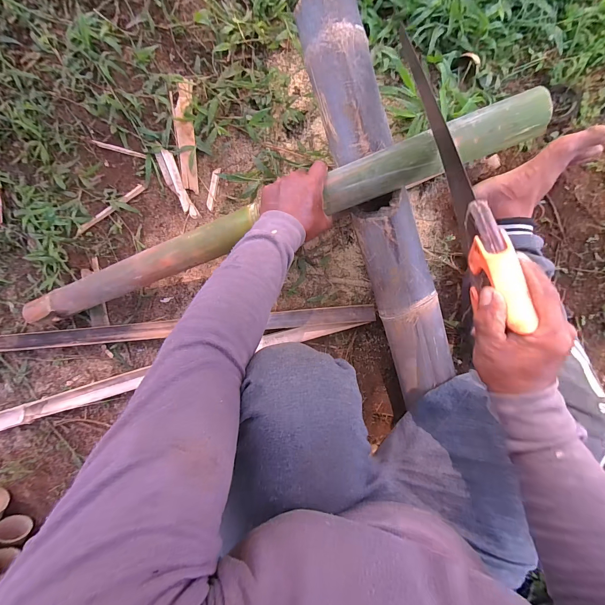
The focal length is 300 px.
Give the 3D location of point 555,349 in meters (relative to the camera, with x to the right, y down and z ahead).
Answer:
(0.217, 0.041, 0.257)

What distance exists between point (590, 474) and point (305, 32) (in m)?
0.652

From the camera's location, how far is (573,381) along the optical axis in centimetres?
39.7

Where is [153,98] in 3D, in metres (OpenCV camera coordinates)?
(-0.303, -0.415, 0.610)

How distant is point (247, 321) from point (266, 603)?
0.706 ft

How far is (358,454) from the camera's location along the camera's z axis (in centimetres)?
30.6

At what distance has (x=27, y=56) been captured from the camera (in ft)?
2.015

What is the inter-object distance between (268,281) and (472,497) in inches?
15.50

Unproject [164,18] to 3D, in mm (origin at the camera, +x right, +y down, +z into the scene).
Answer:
(-275, -567, 598)

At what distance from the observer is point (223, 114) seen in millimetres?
606

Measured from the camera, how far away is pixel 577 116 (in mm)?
560

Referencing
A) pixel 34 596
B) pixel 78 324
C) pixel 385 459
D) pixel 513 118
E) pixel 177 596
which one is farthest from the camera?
pixel 78 324

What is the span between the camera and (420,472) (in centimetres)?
44.4

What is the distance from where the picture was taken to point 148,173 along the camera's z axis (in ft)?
2.072

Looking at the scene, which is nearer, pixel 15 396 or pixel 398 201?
pixel 398 201

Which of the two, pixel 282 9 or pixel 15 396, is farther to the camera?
pixel 15 396

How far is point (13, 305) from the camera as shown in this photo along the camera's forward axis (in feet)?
2.164

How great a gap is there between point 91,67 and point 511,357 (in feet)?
2.881

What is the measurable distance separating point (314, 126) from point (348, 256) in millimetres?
272

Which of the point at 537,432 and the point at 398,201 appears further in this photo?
the point at 398,201

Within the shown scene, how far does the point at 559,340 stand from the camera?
0.256 metres

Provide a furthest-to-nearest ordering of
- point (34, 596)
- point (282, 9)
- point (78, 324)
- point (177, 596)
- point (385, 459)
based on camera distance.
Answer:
point (78, 324) > point (282, 9) > point (385, 459) > point (177, 596) > point (34, 596)

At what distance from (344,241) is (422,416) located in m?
0.352
